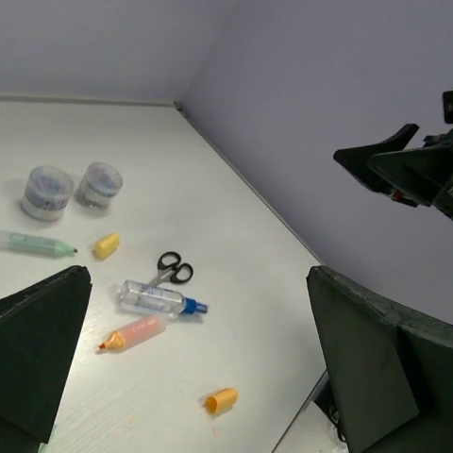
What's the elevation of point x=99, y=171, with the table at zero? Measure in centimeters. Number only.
4.8

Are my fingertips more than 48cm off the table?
nope

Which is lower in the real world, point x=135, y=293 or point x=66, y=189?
point x=135, y=293

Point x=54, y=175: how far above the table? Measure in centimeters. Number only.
5.2

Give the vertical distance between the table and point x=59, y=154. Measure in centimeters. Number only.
0.0

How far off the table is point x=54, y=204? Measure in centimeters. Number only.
3.6

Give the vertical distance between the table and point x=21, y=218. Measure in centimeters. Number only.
0.0

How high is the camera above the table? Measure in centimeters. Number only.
40.6

